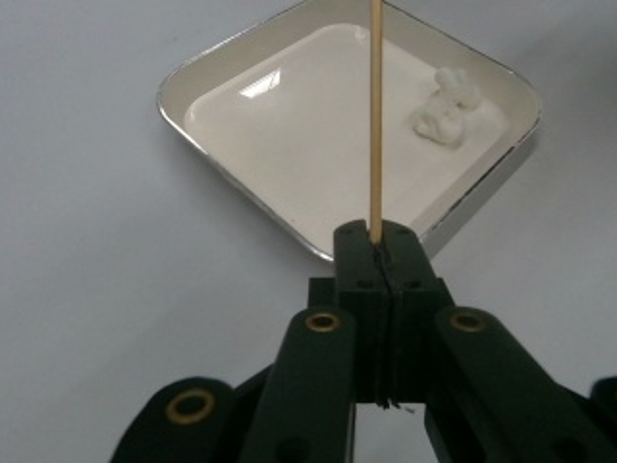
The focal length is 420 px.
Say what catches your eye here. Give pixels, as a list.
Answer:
- thin wooden skewer [376,116]

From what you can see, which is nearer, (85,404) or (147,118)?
(85,404)

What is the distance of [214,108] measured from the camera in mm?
223

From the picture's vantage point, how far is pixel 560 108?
8.92 inches

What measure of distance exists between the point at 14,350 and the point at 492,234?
0.648ft

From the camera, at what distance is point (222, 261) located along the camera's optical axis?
0.177 m

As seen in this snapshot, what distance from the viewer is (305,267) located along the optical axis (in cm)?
17.6

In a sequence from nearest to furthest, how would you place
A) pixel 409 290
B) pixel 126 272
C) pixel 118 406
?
1. pixel 409 290
2. pixel 118 406
3. pixel 126 272

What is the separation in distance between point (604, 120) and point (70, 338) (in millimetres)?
279

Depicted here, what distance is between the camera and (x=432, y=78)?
0.237m

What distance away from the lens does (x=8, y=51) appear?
25.1 cm

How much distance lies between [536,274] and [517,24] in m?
0.188

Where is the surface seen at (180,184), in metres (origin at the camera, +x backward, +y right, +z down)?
(-0.199, -0.060, -0.022)

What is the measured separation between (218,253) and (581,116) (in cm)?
20.7

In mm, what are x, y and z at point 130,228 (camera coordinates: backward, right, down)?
(-186, -78, -1)

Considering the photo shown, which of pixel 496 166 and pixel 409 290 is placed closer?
pixel 409 290

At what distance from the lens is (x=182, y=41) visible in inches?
10.11

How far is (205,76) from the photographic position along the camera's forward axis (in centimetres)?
22.3
